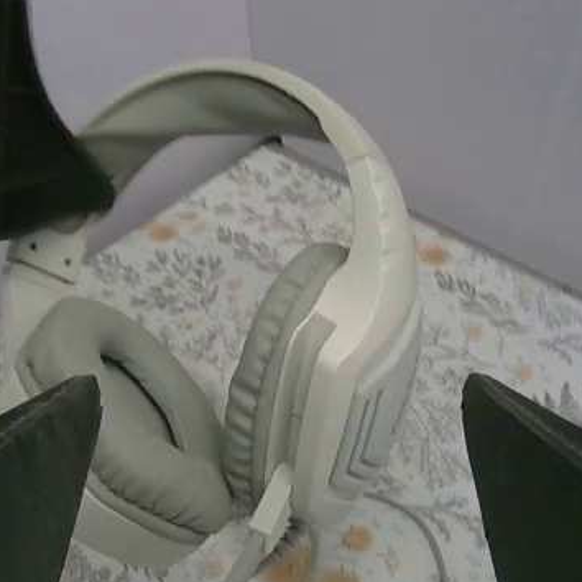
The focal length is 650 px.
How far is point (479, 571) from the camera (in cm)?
44.7
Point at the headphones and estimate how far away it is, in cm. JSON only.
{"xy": [301, 444], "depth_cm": 22.9}
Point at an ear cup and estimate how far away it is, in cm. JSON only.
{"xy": [155, 466], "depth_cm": 23.4}
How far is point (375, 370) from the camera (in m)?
0.227
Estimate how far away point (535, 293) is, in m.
0.620
